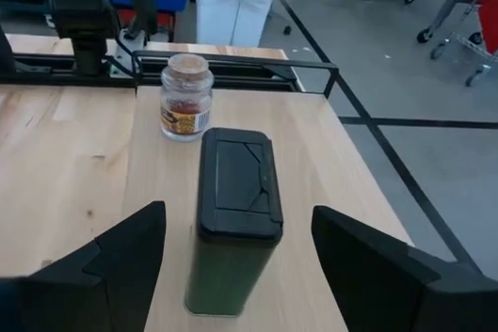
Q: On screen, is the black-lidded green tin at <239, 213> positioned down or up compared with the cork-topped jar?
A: down
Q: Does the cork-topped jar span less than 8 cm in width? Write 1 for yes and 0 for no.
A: 1
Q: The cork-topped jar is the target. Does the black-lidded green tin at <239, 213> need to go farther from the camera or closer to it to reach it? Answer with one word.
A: farther
